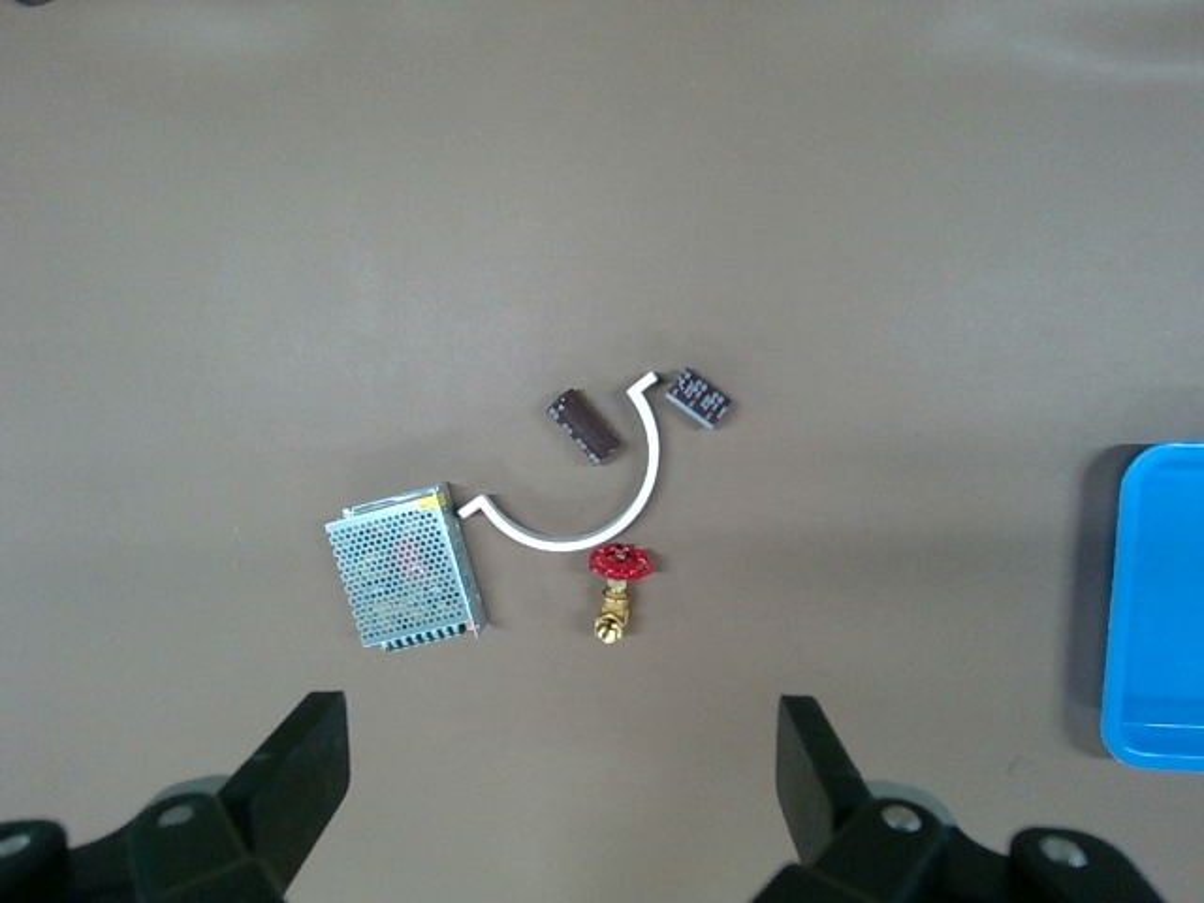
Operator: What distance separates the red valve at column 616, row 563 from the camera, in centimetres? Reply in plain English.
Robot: The distance between the lens and the red valve at column 616, row 563 is 58.7 cm.
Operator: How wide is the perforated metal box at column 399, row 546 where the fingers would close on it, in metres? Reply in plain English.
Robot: The width across the perforated metal box at column 399, row 546 works out to 0.103 m.
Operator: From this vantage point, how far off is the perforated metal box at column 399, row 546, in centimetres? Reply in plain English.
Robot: From the lens, the perforated metal box at column 399, row 546 is about 59.5 cm away.
